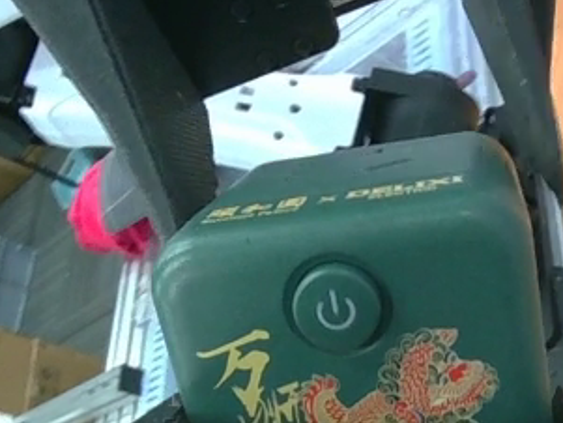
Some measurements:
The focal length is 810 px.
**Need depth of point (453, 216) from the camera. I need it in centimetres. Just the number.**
11

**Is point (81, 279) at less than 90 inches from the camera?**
no

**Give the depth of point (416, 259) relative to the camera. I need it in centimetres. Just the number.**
11

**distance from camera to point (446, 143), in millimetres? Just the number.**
134

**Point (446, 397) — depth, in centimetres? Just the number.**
11

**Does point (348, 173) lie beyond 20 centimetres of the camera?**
no

